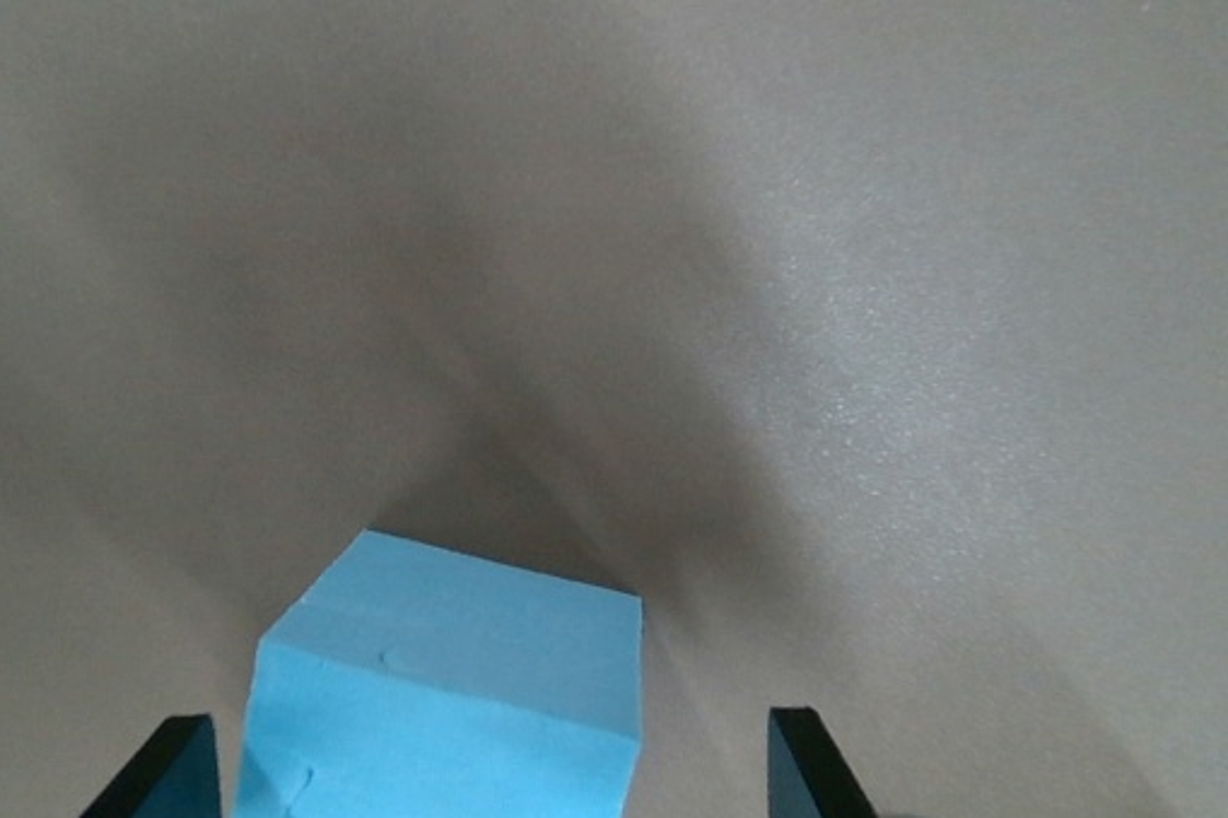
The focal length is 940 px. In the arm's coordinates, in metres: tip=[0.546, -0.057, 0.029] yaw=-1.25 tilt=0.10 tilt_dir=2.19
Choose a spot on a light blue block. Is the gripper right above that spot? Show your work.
Light blue block: at (445, 715)
Spot straight below the gripper: (494, 727)
Gap right in the image ~ -0.002 m
Gap up in the image ~ 0.019 m
Image right, in the arm's axes = (cos(yaw), sin(yaw)) = (cos(-1.25), sin(-1.25)) = (0.315, -0.949)
Image up, in the arm's axes = (-sin(yaw), cos(yaw)) = (0.949, 0.315)
Move = gap right * image right + gap up * image up = -0.002 * (0.315, -0.949) + 0.019 * (0.949, 0.315) = (0.017, 0.008) m
Goal = tip + move = (0.546, -0.057) + (0.017, 0.008) = (0.563, -0.049) m
Distance to move = sqrt(0.017**2 + 0.008**2) = 0.019 m
Lined up (within 0.02 m)? 0.019 < 0.02, so yes
